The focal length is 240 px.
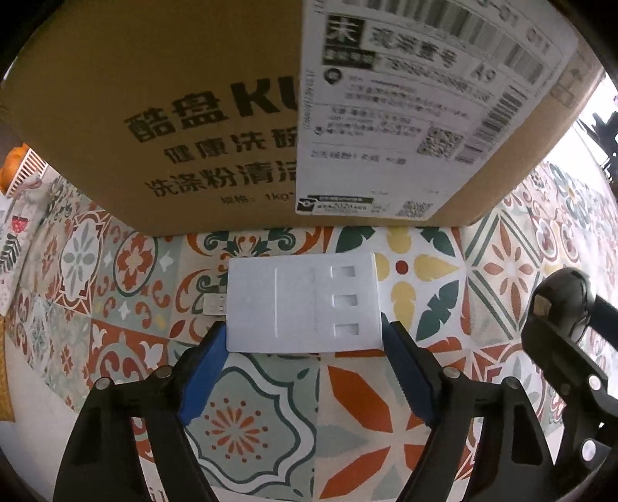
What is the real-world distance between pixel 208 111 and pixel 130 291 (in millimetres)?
142

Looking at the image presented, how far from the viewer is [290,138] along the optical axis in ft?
0.225

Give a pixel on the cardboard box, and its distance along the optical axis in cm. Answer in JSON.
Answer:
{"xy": [193, 116], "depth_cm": 5.6}

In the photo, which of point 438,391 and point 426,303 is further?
point 426,303

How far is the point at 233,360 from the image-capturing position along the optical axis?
0.119 meters

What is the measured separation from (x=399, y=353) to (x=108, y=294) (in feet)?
0.653

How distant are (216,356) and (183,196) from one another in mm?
74

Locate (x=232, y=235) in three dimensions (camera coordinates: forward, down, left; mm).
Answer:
(143, -17, 46)

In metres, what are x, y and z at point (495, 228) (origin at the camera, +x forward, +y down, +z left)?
(0.134, -0.025, -0.140)

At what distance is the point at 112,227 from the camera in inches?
6.11

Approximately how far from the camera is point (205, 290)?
132 millimetres

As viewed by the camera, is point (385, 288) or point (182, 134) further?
point (385, 288)

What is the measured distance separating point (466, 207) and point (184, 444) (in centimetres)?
15.4

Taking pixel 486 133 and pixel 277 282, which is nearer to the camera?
pixel 486 133

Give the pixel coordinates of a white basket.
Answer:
(27,170)

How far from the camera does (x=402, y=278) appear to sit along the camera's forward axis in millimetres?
128

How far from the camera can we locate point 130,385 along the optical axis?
6.1 centimetres

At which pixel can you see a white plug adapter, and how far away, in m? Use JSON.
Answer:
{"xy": [303, 303], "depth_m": 0.111}

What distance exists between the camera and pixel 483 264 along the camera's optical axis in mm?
127

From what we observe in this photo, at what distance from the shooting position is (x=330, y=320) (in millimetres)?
108
